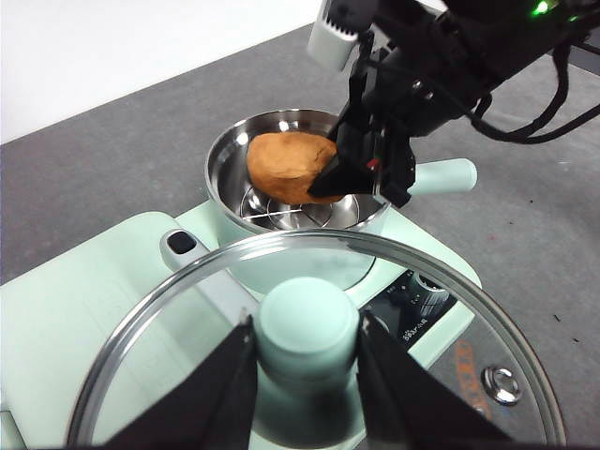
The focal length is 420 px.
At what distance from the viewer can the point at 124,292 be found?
1.074 ft

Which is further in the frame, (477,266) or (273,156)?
(477,266)

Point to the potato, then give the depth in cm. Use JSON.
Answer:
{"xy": [285, 167], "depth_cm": 34.0}

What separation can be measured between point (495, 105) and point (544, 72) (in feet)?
0.508

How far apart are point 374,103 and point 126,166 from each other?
368 millimetres

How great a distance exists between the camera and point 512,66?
0.828 ft

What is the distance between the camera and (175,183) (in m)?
0.529

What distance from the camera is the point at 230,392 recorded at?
83 mm

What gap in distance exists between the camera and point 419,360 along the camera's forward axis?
329 millimetres

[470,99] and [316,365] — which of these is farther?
[470,99]

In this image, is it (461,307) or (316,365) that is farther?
(461,307)

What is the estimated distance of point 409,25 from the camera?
0.842 feet

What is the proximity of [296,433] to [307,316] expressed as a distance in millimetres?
32

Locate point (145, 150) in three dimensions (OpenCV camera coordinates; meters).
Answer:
(-0.214, -0.100, 0.567)

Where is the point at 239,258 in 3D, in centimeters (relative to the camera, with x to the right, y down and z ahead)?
(-3.1, 1.5, 19.2)

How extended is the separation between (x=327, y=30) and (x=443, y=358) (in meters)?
0.293

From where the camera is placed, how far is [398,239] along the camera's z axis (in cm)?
40.6

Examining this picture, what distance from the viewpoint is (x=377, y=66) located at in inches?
11.27
